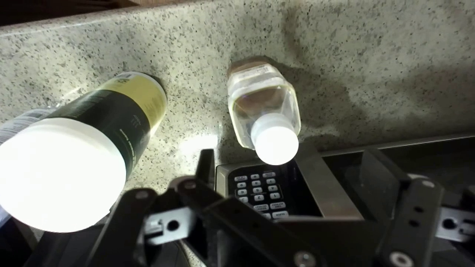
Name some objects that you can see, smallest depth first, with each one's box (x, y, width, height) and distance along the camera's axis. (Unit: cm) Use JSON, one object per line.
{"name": "clear plastic bottle", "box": [227, 58, 74, 107], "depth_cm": 21.6}
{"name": "black and yellow canister", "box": [48, 72, 119, 105], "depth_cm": 26.6}
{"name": "clear plastic bottle", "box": [0, 107, 56, 120], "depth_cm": 29.9}

